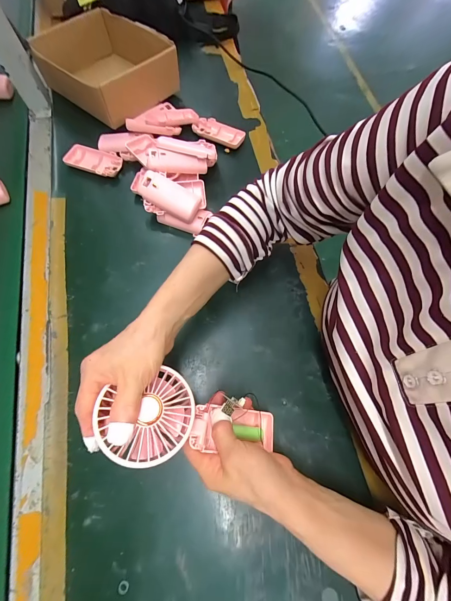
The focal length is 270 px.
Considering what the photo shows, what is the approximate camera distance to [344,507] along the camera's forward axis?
24.9cm

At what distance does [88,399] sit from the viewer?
237mm

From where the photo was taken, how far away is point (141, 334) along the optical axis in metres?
0.25

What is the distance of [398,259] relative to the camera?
0.734ft

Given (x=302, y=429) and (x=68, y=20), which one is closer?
(x=302, y=429)

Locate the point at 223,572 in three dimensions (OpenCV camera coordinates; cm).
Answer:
(-0.2, 28.1, 28.0)

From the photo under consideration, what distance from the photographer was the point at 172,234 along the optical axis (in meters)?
0.43

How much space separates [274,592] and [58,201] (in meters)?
0.58

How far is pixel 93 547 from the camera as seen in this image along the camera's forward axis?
0.28 metres

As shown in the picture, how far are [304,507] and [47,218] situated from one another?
1.646 ft

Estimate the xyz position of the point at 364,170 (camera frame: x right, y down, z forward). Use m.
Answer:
(0.119, -0.111, 0.231)

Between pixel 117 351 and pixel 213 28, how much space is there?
2.558 feet

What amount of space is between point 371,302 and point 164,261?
285 mm

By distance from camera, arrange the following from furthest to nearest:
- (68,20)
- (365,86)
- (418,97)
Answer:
(365,86) > (68,20) > (418,97)

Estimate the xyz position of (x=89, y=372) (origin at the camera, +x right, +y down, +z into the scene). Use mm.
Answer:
(-119, 63, 236)

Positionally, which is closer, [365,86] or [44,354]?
[44,354]

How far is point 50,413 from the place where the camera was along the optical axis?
1.059 feet

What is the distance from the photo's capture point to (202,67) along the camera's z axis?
2.223 ft

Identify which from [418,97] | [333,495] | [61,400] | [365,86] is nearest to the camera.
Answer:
[418,97]

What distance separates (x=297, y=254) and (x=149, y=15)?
29.07 inches

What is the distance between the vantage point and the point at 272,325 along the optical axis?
38.2cm

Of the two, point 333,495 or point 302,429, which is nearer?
point 333,495

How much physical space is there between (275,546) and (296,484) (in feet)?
0.36
